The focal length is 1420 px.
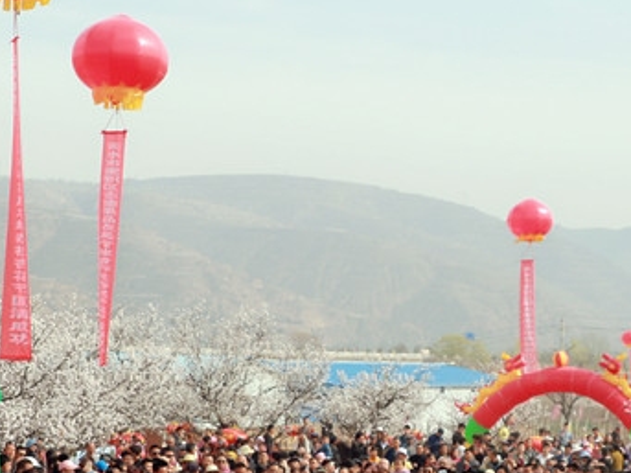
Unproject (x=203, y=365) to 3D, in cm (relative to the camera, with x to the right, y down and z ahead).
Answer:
(-328, 381, 4210)

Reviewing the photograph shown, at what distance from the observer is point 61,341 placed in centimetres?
3486

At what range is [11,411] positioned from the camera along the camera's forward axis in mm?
27067

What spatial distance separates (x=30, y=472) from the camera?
19.7m

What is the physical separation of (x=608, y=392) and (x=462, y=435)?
4700mm

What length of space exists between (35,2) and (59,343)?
2053 cm

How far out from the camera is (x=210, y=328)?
153 feet

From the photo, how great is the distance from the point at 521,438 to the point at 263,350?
27.6 ft

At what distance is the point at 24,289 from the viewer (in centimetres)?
1820

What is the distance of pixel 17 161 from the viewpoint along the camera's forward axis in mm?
17786

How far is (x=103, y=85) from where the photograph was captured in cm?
1763

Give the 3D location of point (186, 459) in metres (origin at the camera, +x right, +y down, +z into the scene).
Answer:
(-2.23, 3.87, 24.73)

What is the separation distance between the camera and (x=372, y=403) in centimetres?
4479

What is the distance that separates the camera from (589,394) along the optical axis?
39700 mm

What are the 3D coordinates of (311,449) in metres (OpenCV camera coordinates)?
(-0.09, 5.03, 33.33)
